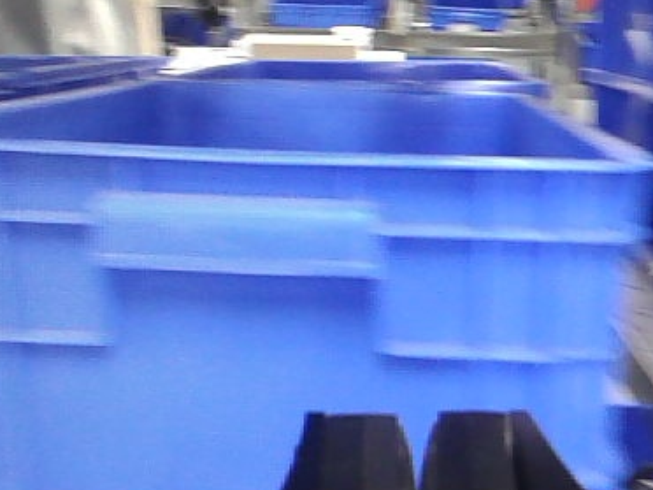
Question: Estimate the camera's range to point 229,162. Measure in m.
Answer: 0.337

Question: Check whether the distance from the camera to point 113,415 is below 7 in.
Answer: nope

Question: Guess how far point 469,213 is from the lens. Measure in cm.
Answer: 33.3

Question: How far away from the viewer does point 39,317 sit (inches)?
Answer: 14.4

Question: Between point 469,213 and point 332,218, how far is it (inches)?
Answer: 2.1

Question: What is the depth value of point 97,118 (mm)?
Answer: 579

